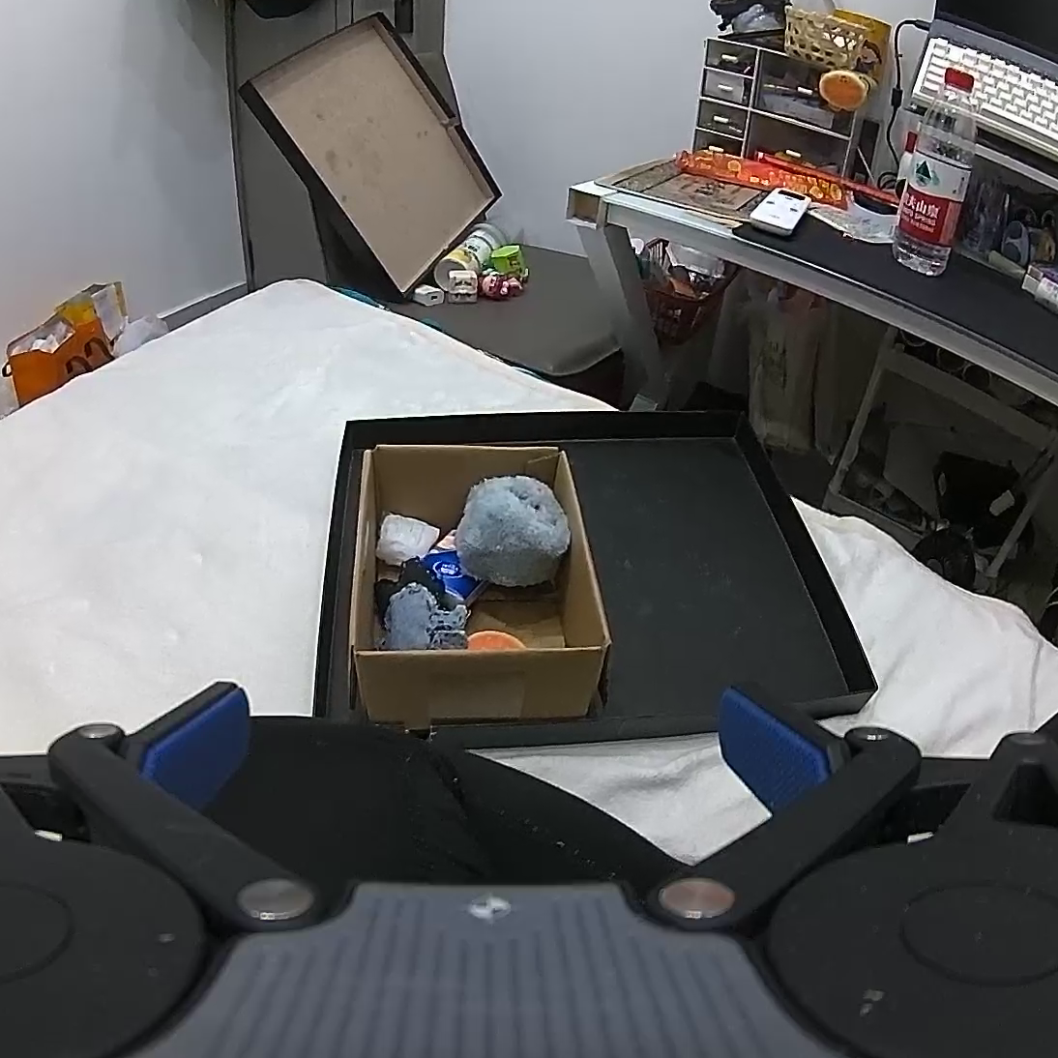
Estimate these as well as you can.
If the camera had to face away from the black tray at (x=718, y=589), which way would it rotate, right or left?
Left.
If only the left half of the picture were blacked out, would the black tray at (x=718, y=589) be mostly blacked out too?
No.
